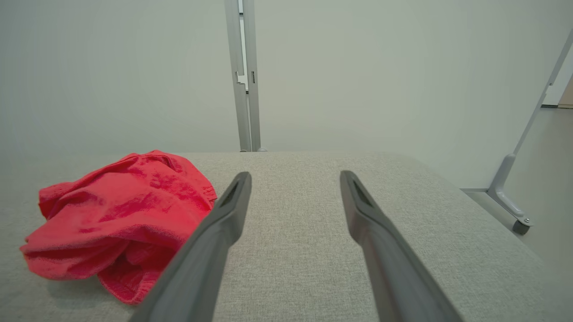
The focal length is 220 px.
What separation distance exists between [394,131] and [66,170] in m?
0.902

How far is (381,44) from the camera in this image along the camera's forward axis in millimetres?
660

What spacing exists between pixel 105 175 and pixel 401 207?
380 mm

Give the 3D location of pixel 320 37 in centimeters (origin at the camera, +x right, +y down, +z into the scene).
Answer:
(10.3, -36.2, 65.1)

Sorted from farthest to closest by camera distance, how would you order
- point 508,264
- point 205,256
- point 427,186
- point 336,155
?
point 336,155
point 427,186
point 508,264
point 205,256

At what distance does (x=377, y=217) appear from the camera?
0.077 m

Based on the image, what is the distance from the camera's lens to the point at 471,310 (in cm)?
19.6

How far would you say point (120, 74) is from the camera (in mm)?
674

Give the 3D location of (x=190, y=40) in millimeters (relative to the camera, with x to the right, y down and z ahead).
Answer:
(-280, -350, 639)

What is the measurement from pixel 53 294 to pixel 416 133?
0.945 meters

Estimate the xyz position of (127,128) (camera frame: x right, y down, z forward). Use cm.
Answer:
(-55.1, -10.6, 75.3)

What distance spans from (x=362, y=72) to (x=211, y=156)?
537 mm

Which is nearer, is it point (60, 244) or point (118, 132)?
point (60, 244)

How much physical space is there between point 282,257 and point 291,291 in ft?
0.122

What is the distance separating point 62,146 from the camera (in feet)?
2.542

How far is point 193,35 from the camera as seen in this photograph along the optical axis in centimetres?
63.3

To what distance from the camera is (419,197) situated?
0.354 meters

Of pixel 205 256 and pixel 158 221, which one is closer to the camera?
pixel 205 256

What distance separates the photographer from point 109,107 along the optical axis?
719mm

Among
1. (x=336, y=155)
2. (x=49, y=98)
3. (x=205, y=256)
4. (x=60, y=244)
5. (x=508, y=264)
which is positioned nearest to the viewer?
(x=205, y=256)

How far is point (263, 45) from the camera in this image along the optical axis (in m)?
0.659

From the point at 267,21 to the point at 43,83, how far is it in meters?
0.755

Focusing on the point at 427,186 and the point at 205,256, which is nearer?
the point at 205,256
